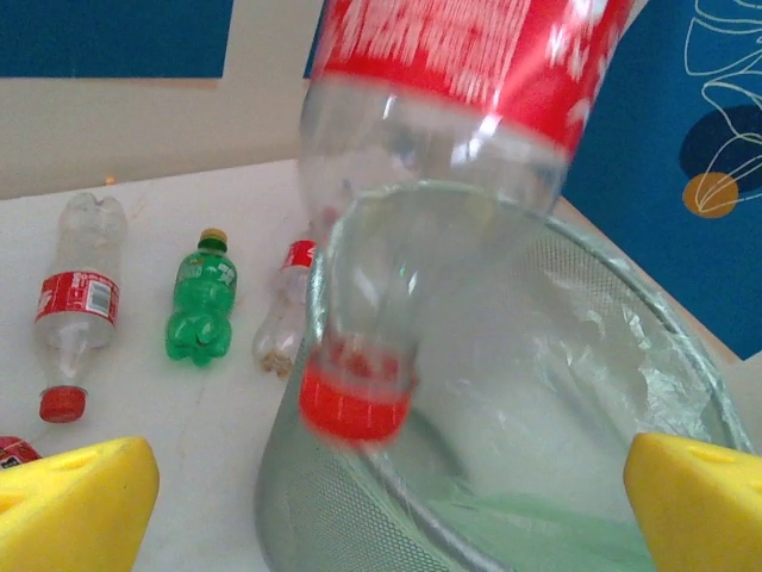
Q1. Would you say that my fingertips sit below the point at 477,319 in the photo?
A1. Yes.

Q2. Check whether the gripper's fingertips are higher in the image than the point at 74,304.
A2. No.

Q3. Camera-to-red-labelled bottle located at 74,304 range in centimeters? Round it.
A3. It's about 40 cm away.

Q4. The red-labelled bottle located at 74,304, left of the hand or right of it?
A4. I'd say left.

